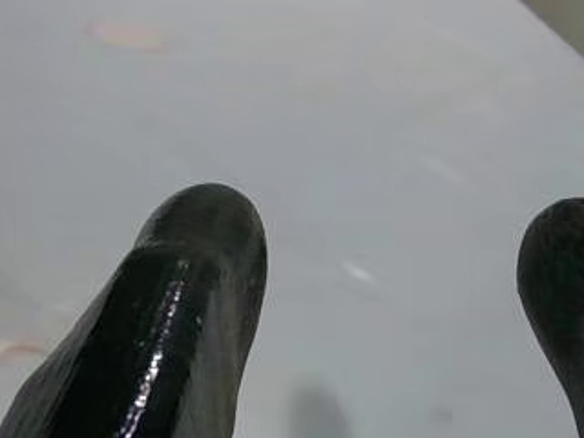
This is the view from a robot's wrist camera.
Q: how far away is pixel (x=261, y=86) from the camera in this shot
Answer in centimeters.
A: 41.0 cm
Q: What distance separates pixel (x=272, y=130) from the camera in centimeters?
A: 36.7 cm
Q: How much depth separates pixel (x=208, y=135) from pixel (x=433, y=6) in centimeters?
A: 34.4 cm
